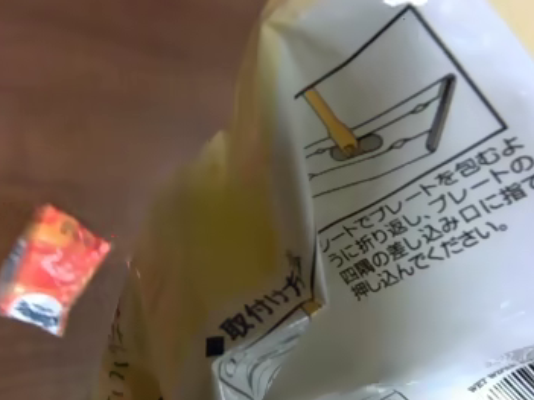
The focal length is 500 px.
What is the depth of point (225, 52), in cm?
38.8
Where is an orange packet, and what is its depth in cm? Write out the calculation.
Position in the image: (58, 253)
Edges: (21, 320), (77, 219)
Span in pixels = sqrt((77 - 21)^2 + (320 - 219)^2) = 115 px
Actual span: about 7.2 cm
Distance = focal length * actual span / span in pixels = 500 * 7.2 / 115 = 31.3 cm
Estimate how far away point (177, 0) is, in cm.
35.5
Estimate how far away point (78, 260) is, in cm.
31.6
